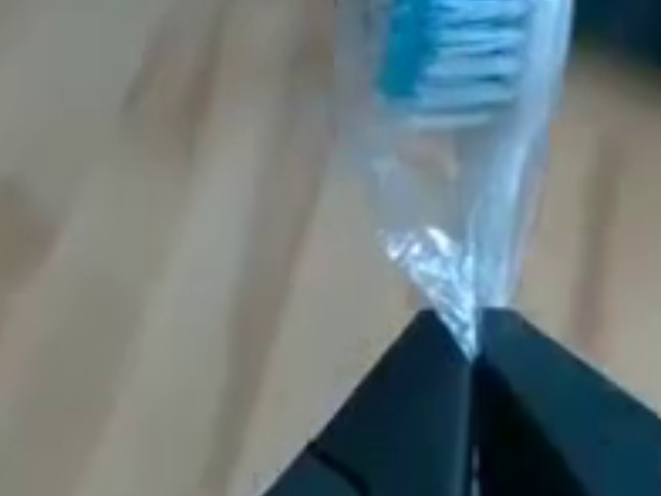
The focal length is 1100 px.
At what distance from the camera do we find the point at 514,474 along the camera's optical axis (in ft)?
0.285

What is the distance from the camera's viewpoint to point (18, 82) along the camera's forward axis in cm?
44.0

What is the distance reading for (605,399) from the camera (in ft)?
0.273

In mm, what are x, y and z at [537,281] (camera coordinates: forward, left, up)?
(458, -87, -14)

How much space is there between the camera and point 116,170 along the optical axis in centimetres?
43.2

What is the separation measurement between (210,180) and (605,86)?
0.211 metres

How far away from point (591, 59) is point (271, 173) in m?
0.189

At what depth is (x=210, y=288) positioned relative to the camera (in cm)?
41.5

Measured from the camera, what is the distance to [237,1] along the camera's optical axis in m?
0.495

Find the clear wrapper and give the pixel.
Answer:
[456, 298]

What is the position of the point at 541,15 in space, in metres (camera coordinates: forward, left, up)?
(0.111, -0.022, 0.024)

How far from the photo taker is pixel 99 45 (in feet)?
1.515

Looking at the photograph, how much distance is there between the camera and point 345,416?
0.265 feet

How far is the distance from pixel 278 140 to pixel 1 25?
0.404 ft

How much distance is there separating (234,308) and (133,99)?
0.102 metres
